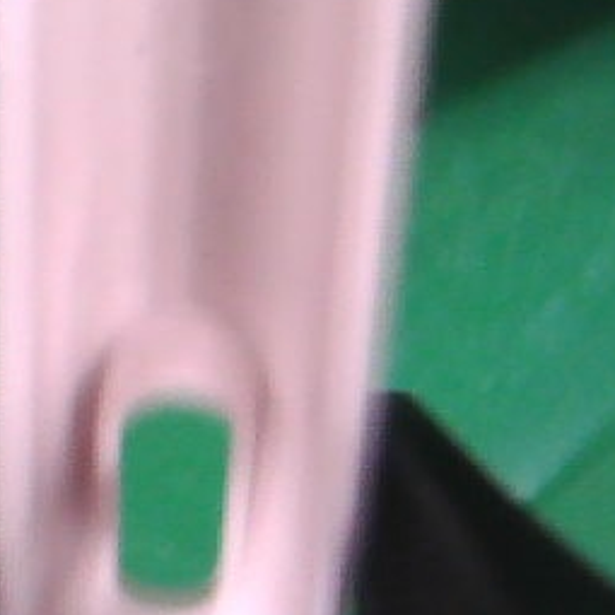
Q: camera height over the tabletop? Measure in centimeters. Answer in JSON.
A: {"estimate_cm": 16}
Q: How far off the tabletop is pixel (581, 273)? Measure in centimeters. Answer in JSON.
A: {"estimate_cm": 0}
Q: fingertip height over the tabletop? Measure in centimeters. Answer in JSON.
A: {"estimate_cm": 7}
